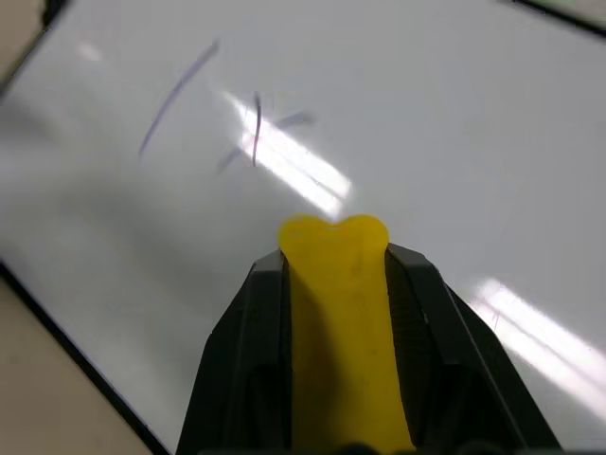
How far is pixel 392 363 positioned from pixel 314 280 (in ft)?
0.09

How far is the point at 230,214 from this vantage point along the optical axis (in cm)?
14.3

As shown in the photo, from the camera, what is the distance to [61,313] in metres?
0.15

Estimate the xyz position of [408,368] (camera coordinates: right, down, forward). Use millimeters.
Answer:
(23, 29, 76)

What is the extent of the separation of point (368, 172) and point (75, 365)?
137 mm

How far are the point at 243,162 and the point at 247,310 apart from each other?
8.4cm

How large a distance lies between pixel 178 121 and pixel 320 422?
0.406 ft

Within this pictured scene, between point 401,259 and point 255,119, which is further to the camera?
point 255,119

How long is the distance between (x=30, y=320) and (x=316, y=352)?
0.13m

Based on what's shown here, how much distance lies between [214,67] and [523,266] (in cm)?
13.7

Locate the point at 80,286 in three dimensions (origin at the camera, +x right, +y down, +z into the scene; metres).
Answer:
(-0.088, 0.024, 0.150)

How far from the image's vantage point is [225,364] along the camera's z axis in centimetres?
6.4

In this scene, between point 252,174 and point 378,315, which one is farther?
point 252,174

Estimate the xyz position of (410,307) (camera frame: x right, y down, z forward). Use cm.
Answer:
(2.3, 1.6, 7.6)

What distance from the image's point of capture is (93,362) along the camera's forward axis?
14.4 centimetres

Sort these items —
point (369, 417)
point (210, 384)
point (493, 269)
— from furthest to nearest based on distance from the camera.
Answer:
1. point (493, 269)
2. point (369, 417)
3. point (210, 384)

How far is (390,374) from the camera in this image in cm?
8.5

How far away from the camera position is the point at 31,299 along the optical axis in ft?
0.51

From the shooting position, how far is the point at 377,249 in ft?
0.31

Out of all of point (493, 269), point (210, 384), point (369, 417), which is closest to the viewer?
point (210, 384)

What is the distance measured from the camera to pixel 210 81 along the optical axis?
152 millimetres

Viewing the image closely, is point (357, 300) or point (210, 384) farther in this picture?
point (357, 300)

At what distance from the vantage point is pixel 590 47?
12.9 cm
